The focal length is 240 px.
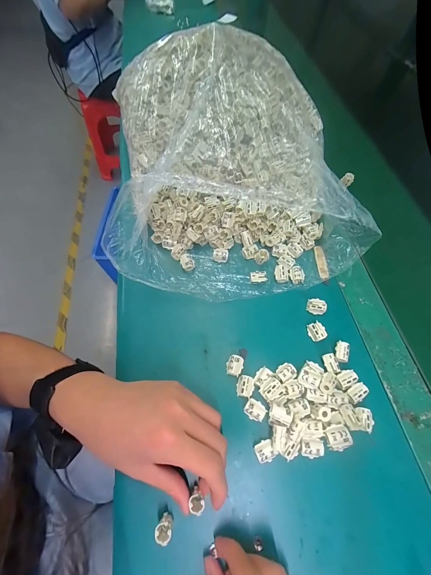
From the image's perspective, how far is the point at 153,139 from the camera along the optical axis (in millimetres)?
340

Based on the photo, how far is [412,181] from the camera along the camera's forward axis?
0.978m

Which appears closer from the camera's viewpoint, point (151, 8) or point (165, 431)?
point (165, 431)

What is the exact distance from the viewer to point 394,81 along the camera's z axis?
700 mm

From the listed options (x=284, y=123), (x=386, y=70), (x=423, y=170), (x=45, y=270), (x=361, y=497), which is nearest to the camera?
(x=361, y=497)

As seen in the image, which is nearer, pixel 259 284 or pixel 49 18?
pixel 259 284

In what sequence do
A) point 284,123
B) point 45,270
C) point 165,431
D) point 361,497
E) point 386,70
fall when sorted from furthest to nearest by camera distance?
point 45,270, point 386,70, point 284,123, point 361,497, point 165,431

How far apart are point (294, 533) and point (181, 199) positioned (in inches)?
15.46

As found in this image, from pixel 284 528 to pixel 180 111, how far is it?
1.595ft

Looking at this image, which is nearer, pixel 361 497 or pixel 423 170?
pixel 361 497

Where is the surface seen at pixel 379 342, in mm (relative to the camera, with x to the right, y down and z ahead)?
(204, 68, 303)

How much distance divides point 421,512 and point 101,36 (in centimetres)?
132.3

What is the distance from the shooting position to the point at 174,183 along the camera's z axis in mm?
267

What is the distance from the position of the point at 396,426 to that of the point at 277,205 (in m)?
0.306

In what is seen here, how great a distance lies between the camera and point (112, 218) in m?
0.292

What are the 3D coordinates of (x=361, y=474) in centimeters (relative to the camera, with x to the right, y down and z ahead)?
(14.9, 19.0, 24.7)

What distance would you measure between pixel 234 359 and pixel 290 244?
0.603 feet

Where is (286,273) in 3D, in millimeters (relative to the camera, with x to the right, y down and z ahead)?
(97, -20, 333)

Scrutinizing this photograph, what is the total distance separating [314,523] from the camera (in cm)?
22.8

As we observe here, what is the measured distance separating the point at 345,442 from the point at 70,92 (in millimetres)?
1506

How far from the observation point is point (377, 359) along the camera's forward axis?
294 millimetres

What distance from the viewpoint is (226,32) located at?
331mm

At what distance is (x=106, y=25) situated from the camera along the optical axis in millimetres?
761
